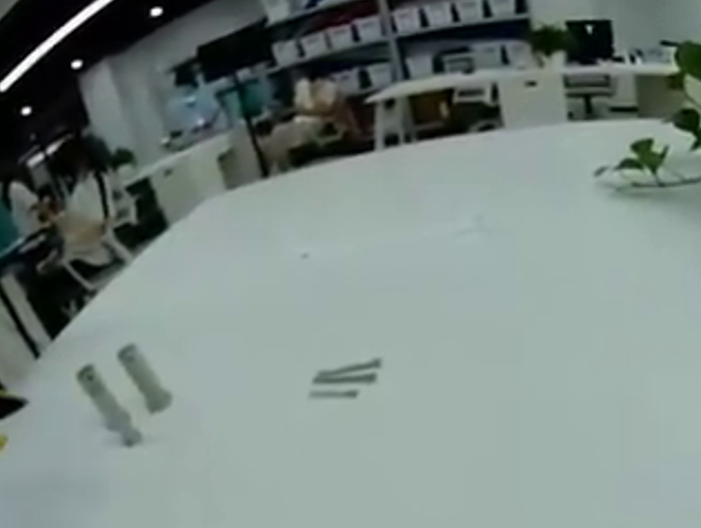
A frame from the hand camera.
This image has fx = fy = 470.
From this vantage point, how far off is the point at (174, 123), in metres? Approximately 5.040 metres.
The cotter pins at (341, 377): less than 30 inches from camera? yes
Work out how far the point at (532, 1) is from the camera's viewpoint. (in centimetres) Around 423.6 centimetres.
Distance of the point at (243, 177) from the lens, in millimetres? The point at (243, 177) sits about 4069 millimetres away.
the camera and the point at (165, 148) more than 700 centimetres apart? no
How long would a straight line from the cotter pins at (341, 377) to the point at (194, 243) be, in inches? Best guess: 24.1 inches.
